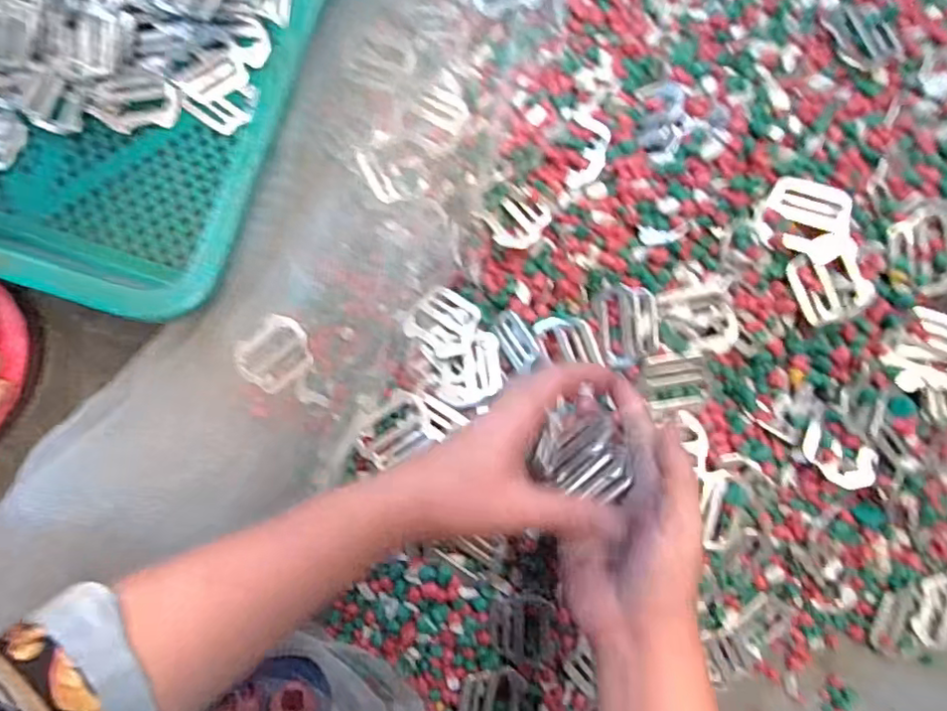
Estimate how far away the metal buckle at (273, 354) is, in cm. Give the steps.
Edges: (245, 379), (302, 326)
Actual size ≈ 6.0 cm
Apparent size = √((302 - 245)² + (379 - 326)²) = 78 px
Focal length ≈ 610 px
Distance from the camera = focal length · actual size / apparent size = 610 · 6.0 / 78 = 46.9 cm
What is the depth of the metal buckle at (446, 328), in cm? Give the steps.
Edges: (410, 311), (470, 353)
Actual size ≈ 5.6 cm
Apparent size = √((470 - 410)² + (353 - 311)²) = 73 px
Distance from the camera = focal length · actual size / apparent size = 610 · 5.6 / 73 = 46.8 cm
